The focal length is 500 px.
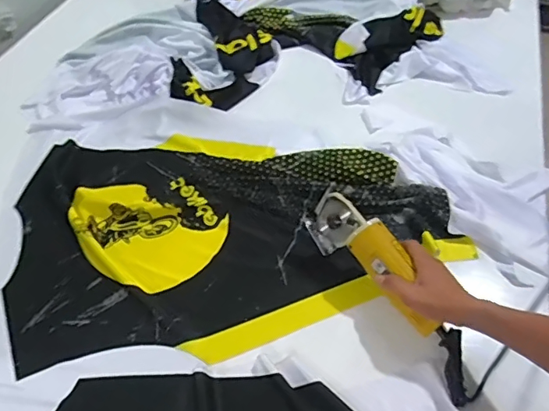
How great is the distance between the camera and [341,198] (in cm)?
73.5

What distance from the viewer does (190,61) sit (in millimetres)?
1116

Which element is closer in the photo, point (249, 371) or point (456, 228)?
point (249, 371)

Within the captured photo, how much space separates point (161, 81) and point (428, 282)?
71.5 cm

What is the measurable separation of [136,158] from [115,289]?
29.9 centimetres

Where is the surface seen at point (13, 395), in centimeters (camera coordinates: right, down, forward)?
(-34.4, 25.1, 68.0)

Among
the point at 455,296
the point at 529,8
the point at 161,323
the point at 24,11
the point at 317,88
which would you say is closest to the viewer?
the point at 455,296

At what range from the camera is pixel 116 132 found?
3.344 feet

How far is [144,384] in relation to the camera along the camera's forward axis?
67.7cm

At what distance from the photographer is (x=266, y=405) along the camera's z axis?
63.7cm

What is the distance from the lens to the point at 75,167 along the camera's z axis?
3.164 ft

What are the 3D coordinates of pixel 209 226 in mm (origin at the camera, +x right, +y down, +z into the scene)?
(-109, 36, 847)

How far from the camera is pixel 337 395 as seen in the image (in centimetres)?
65.2

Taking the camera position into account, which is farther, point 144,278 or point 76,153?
point 76,153

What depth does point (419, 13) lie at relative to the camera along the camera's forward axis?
1.163m

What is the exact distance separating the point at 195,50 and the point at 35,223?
53.1cm

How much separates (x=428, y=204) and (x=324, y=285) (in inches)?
9.08

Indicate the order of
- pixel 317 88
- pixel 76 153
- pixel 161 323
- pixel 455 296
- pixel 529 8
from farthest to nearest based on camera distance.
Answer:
pixel 529 8, pixel 317 88, pixel 76 153, pixel 161 323, pixel 455 296

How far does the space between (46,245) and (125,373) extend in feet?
0.931

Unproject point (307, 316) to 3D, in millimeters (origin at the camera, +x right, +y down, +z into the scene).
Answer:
(49, 163, 736)

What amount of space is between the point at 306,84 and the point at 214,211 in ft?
1.341

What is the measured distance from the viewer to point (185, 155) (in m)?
0.967

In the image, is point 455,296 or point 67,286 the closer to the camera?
point 455,296
